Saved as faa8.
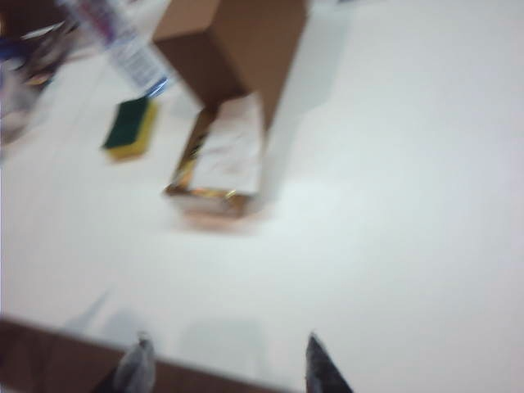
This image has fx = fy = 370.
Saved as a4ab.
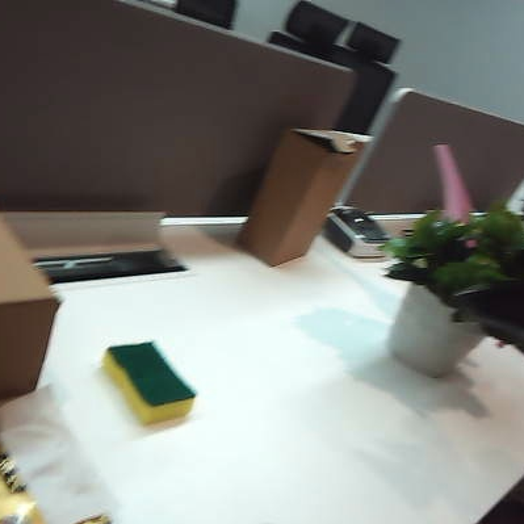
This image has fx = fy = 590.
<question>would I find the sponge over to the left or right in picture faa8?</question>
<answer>Left</answer>
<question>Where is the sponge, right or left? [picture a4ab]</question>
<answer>Left</answer>
